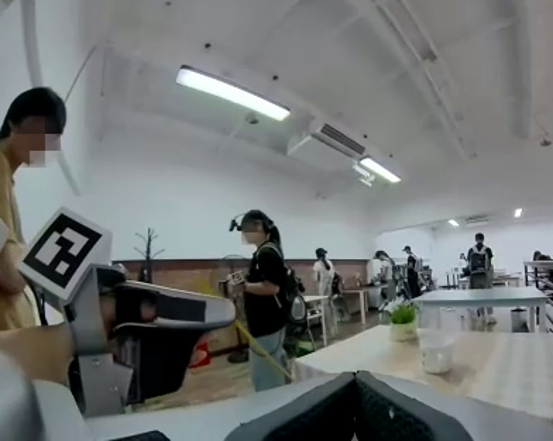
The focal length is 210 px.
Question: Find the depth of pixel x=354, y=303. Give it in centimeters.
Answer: 398

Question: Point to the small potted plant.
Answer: x=401, y=321

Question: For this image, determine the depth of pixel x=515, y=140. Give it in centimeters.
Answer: 214

